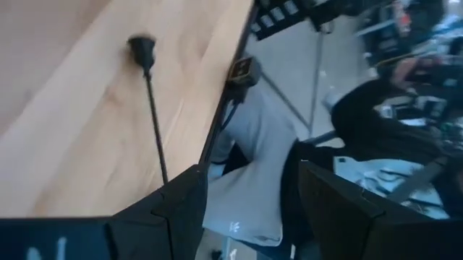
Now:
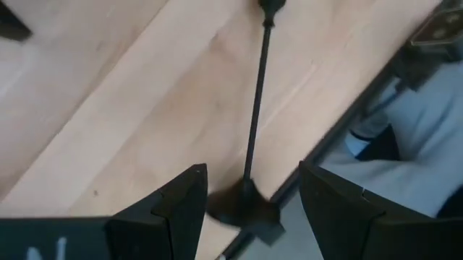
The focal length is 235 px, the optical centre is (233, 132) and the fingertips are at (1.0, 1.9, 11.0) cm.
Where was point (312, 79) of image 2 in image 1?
[183, 110]
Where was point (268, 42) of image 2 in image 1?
[149, 88]
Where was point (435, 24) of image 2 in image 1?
[237, 67]
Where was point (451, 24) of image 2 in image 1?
[243, 67]
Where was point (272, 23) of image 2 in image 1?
[149, 75]
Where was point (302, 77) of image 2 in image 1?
[176, 109]
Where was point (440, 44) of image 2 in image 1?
[243, 77]
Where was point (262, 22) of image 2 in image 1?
[142, 75]
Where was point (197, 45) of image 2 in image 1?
[93, 99]
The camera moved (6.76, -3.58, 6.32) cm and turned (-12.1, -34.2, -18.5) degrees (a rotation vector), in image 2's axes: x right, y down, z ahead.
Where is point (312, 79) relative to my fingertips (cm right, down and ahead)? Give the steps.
In image 1: (183, 110)
Lens distortion: small
Without the rotation = (183, 110) rotated by (12.1, 34.2, 18.5) degrees = (348, 62)
Parallax in x = 348 − 312 = 36 px
Pixels from centre = 348 − 233 = 115 px
Depth = (focal length × move right − pixels from centre × move ahead) / parallax = (235 × 6.76 − 115 × 6.32) / 36 = (1588.6 − 726.8) / 36 = 861.8 / 36 = 23.9 cm
Right of the camera = (x − centre x) × depth / focal length = (312 − 233) × 23.9 / 235 = 8.0 cm
Down from the camera = (y − centre y) × depth / focal length = (79 − 132) × 23.9 / 235 = -5.4 cm
Offset = (right, down, depth) − fingertips = (8.0, -5.4, 23.9) − (1.0, 1.9, 11.0) = (7.0, -7.3, 12.9) cm
Between the fingers? no
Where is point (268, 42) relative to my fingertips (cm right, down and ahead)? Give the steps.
In image 1: (149, 88)
Lens distortion: small
Without the rotation = (149, 88) rotated by (12.1, 34.2, 18.5) degrees = (320, 31)
Parallax in x = 320 − 268 = 52 px
Pixels from centre = 320 − 233 = 87 px
Depth = (focal length × move right − pixels from centre × move ahead) / parallax = (235 × 6.76 − 87 × 6.32) / 52 = (1588.6 − 549.84) / 52 = 1038.76 / 52 = 20.0 cm
Right of the camera = (x − centre x) × depth / focal length = (268 − 233) × 20.0 / 235 = 3.0 cm
Down from the camera = (y − centre y) × depth / focal length = (42 − 132) × 20.0 / 235 = -7.7 cm
Offset = (right, down, depth) − fingertips = (3.0, -7.7, 20.0) − (1.0, 1.9, 11.0) = (2.0, -9.6, 9.0) cm
Between the fingers? no
